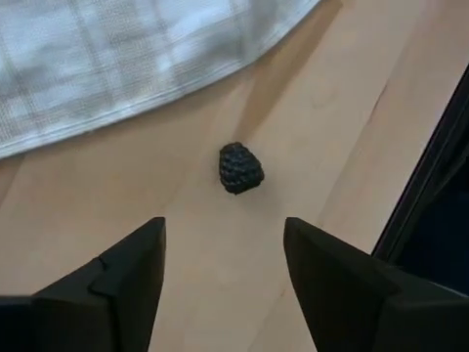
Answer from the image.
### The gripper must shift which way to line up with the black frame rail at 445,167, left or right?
right

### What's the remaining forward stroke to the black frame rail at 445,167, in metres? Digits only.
0.111

